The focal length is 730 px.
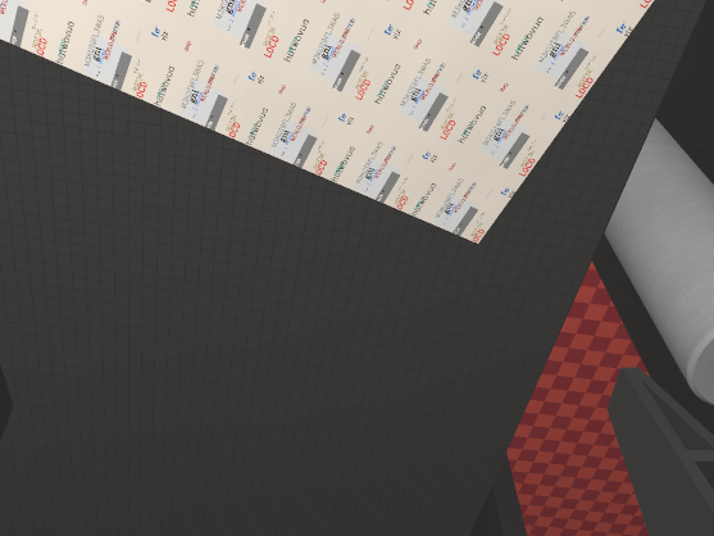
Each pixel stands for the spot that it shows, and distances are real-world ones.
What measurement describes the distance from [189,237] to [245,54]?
0.12 m

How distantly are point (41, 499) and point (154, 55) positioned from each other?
37.4 centimetres

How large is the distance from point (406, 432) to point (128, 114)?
0.953 feet

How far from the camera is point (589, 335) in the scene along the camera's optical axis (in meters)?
1.74

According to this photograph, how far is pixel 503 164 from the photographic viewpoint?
40.2cm

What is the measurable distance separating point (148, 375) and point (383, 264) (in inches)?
7.01

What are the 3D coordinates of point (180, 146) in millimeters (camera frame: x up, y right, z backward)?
(65, -95, -390)

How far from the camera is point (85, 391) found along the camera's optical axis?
49.3cm

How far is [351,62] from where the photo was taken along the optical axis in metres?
0.37

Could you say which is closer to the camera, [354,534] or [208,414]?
[208,414]

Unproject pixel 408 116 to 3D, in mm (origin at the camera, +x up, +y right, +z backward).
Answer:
(79, 27, -383)

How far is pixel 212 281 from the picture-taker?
44.2cm

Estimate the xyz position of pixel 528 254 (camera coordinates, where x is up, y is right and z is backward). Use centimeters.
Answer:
(0.8, 10.2, -43.8)

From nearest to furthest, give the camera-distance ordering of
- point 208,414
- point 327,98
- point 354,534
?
point 327,98, point 208,414, point 354,534

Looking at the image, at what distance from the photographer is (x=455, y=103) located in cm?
38.0

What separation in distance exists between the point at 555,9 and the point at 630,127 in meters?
0.08

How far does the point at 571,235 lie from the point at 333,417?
205 mm

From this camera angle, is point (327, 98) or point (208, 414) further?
point (208, 414)

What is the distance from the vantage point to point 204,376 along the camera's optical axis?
488 mm

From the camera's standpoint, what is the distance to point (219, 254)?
43.1 centimetres

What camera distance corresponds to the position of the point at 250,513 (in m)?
0.57

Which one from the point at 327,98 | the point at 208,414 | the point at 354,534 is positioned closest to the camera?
the point at 327,98
